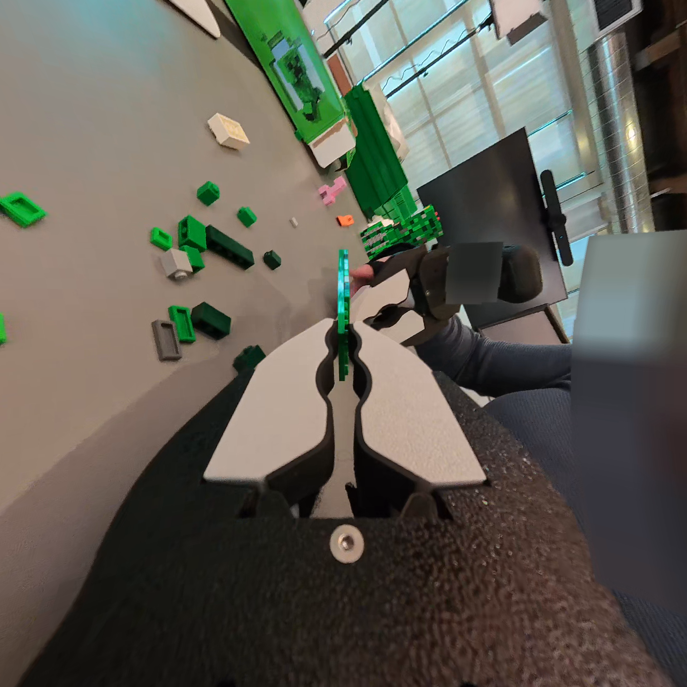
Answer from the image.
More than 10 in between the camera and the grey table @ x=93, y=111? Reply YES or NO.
NO
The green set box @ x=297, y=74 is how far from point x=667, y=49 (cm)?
Somewhere around 406.2 cm.
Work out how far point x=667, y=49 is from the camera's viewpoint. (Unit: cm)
The camera is 244.2 cm from point x=667, y=49.
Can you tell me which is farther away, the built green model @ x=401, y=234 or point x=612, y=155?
It's point x=612, y=155.
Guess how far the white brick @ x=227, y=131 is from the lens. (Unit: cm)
I'd say 21.1 cm.
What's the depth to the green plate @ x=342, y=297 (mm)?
I'd estimate 156 mm.
